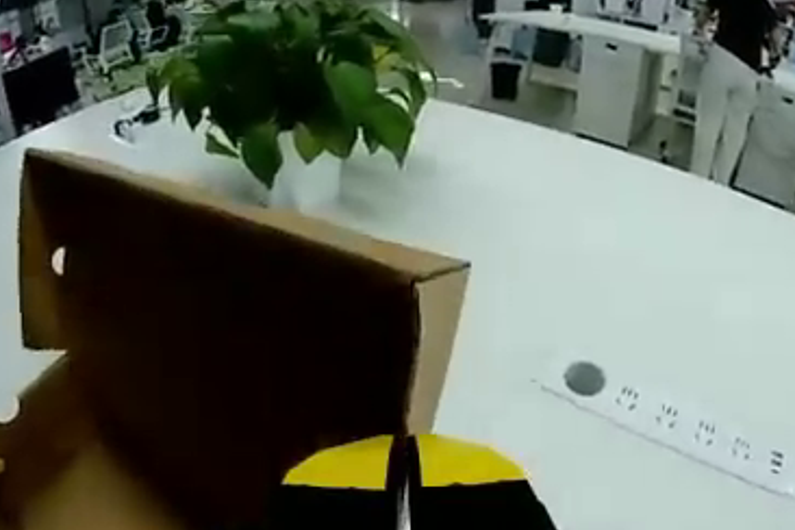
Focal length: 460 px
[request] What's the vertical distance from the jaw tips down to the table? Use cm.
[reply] 20.2 centimetres.
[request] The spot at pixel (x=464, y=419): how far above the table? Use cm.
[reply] 0.0 centimetres.
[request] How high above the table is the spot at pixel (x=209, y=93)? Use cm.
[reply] 19.2 centimetres.
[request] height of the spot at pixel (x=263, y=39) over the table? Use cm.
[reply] 25.1 centimetres.
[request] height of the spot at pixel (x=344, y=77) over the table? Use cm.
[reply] 20.0 centimetres.
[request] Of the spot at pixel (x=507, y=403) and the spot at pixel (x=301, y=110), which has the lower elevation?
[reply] The spot at pixel (x=507, y=403).
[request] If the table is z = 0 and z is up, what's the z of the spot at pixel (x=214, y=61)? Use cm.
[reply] 23.3 centimetres.
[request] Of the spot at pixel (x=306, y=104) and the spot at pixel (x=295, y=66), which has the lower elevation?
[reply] The spot at pixel (x=306, y=104).
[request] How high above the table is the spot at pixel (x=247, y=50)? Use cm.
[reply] 24.1 centimetres.
